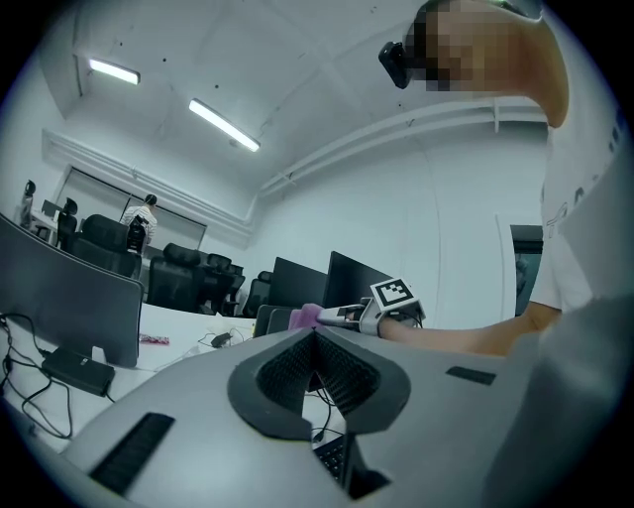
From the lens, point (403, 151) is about 1.51 meters away.
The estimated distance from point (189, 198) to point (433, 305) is 3.68 meters.
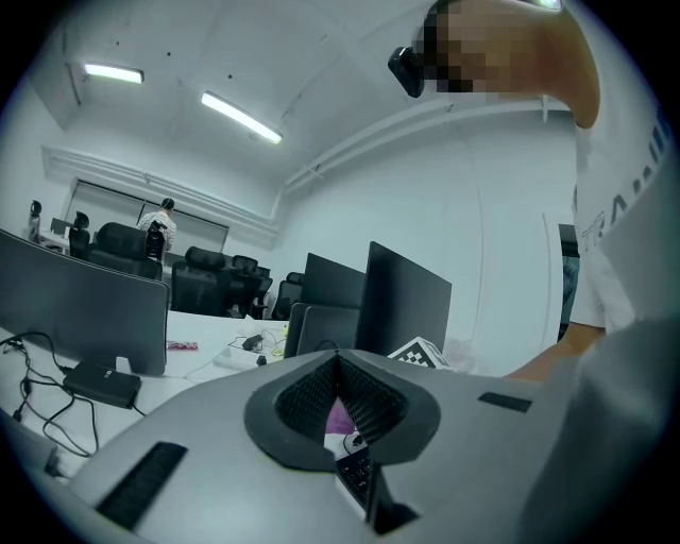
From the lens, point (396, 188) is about 1.65 meters away.
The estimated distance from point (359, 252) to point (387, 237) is 0.37 meters.
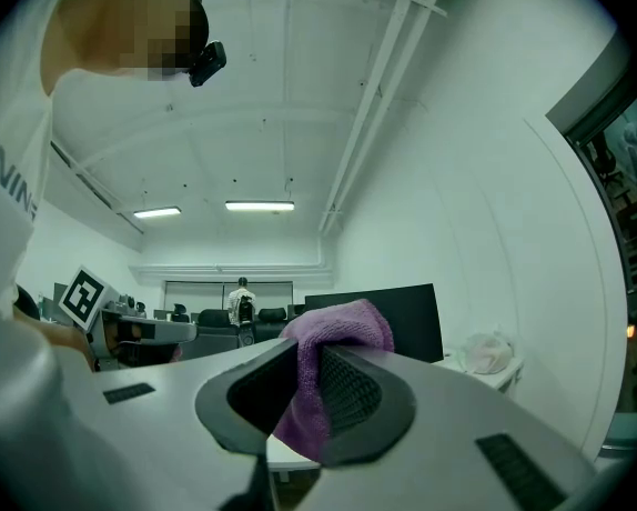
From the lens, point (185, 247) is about 3.72 meters away.
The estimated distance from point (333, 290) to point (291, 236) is 1.76 meters.
